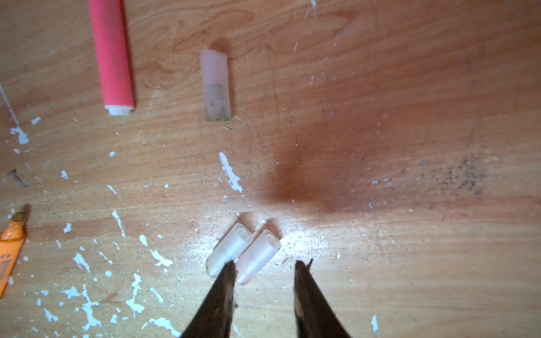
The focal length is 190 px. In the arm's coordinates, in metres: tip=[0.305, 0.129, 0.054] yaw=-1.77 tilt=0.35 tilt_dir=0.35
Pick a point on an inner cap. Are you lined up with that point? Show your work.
Inner cap: pixel (259, 254)
Spot straight below the gripper: (270, 240)
Error right in the image ≈ -0.006 m
Error up in the image ≈ -0.009 m
Image right, in the arm's axes = (cos(yaw), sin(yaw)) = (cos(-1.77), sin(-1.77)) = (-0.198, -0.980)
Image up, in the arm's axes = (-sin(yaw), cos(yaw)) = (0.980, -0.198)
Move = error right × image right + error up × image up = -0.006 × (-0.198, -0.980) + (-0.009) × (0.980, -0.198) = (-0.008, 0.008) m
Target = tip + move = (0.305, 0.129) + (-0.008, 0.008) = (0.297, 0.137) m
Length of the move = √((-0.008)² + 0.008²) = 0.011 m
Lined up (within 0.02 m)? 0.011 < 0.02, so yes
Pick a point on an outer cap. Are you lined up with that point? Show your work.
Outer cap: pixel (228, 248)
Spot straight below the gripper: (270, 240)
Error right in the image ≈ -0.027 m
Error up in the image ≈ -0.008 m
Image right, in the arm's axes = (cos(yaw), sin(yaw)) = (cos(-1.77), sin(-1.77)) = (-0.198, -0.980)
Image up, in the arm's axes = (-sin(yaw), cos(yaw)) = (0.980, -0.198)
Move = error right × image right + error up × image up = -0.027 × (-0.198, -0.980) + (-0.008) × (0.980, -0.198) = (-0.002, 0.028) m
Target = tip + move = (0.305, 0.129) + (-0.002, 0.028) = (0.303, 0.157) m
Length of the move = √((-0.002)² + 0.028²) = 0.028 m
Lined up (within 0.02 m)? 0.028 ≥ 0.02, so no
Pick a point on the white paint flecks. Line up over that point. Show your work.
White paint flecks: pixel (88, 310)
Spot straight below the gripper: (270, 240)
Error right in the image ≈ -0.172 m
Error up in the image ≈ -0.090 m
Image right, in the arm's axes = (cos(yaw), sin(yaw)) = (cos(-1.77), sin(-1.77)) = (-0.198, -0.980)
Image up, in the arm's axes = (-sin(yaw), cos(yaw)) = (0.980, -0.198)
Move = error right × image right + error up × image up = -0.172 × (-0.198, -0.980) + (-0.090) × (0.980, -0.198) = (-0.054, 0.186) m
Target = tip + move = (0.305, 0.129) + (-0.054, 0.186) = (0.251, 0.315) m
Length of the move = √((-0.054)² + 0.186²) = 0.194 m
Lined up already (within 0.02 m)? 0.194 ≥ 0.02, so no
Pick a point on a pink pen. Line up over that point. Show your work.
Pink pen: pixel (112, 55)
Spot straight below the gripper: (270, 240)
Error right in the image ≈ -0.098 m
Error up in the image ≈ 0.107 m
Image right, in the arm's axes = (cos(yaw), sin(yaw)) = (cos(-1.77), sin(-1.77)) = (-0.198, -0.980)
Image up, in the arm's axes = (-sin(yaw), cos(yaw)) = (0.980, -0.198)
Move = error right × image right + error up × image up = -0.098 × (-0.198, -0.980) + 0.107 × (0.980, -0.198) = (0.124, 0.075) m
Target = tip + move = (0.305, 0.129) + (0.124, 0.075) = (0.429, 0.204) m
Length of the move = √(0.124² + 0.075²) = 0.145 m
Lined up already (within 0.02 m)? 0.145 ≥ 0.02, so no
